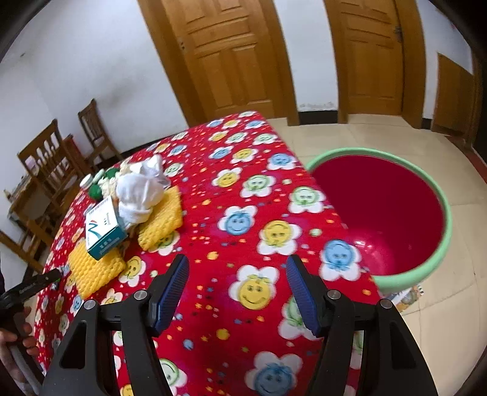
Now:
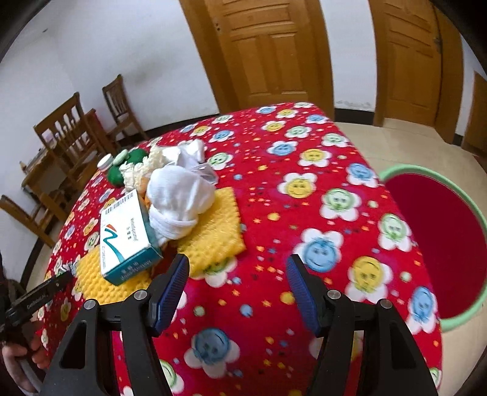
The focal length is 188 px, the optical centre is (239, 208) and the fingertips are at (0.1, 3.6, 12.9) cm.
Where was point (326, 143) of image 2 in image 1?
[256, 142]
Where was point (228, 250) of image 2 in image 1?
[170, 225]
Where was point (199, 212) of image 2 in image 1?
[152, 204]
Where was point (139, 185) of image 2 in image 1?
[114, 194]
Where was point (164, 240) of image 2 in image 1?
[129, 225]
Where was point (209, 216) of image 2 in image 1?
[160, 207]
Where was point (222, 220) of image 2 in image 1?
[168, 208]
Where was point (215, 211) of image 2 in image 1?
[164, 204]
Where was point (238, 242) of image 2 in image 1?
[175, 219]
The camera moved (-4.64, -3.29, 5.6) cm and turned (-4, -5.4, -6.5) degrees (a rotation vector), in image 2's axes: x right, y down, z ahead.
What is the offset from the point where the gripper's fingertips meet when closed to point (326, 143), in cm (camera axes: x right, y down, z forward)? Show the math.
In image 1: (256, 142)
Lens distortion: too large to triangulate
Depth by eye ≈ 21.3 cm
Right of the camera ≈ 11.2 cm
Down from the camera ≈ -8.4 cm
Offset = (right, down, depth) - fingertips = (11.2, -8.4, 21.3) - (0.1, 3.6, 12.9) = (11.1, -12.0, 8.4) cm
If I closed now, would that point be between the fingertips? no
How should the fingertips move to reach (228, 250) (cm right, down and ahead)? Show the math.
In image 1: (170, 225)
Lens distortion: small
Without the rotation = (170, 225) rotated by (4, 5.4, 6.5) degrees = (189, 205)
Disparity in y = 205 - 250 = -45 px
Pixels from centre = 205 - 208 = -3 px
Depth = (focal length * move down - pixels from centre * move ahead) / disparity = (188 * (-3.29) - (-3) * 5.6) / (-45) = (-618.52 - (-16.8)) / (-45) = -601.72 / (-45) = 13.4 cm
Right of the camera = (x - centre x) * depth / focal length = (228 - 239) * 13.4 / 188 = -0.8 cm
Down from the camera = (y - centre y) * depth / focal length = (250 - 208) * 13.4 / 188 = 3.0 cm
Offset = (right, down, depth) - fingertips = (-0.8, 3.0, 13.4) - (0.1, 3.6, 12.9) = (-0.9, -0.6, 0.5) cm
If I closed now, would that point be between the fingertips? maybe
